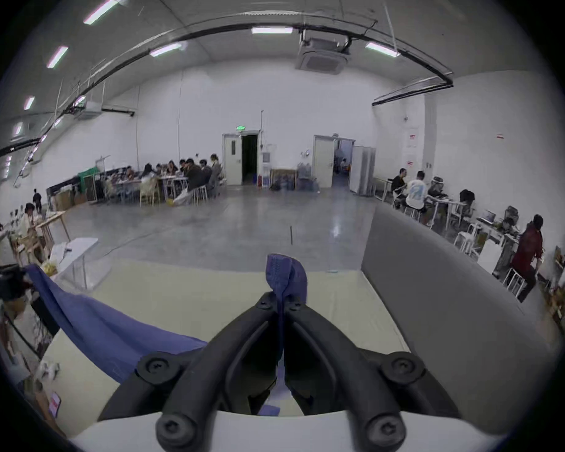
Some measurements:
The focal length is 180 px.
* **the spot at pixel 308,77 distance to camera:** 509.5 centimetres
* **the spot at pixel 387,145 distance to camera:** 626.8 centimetres
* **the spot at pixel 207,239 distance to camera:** 262.4 centimetres
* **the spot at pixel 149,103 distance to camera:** 485.8 centimetres
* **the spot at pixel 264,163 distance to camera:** 633.1 centimetres
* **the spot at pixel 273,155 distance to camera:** 638.0 centimetres
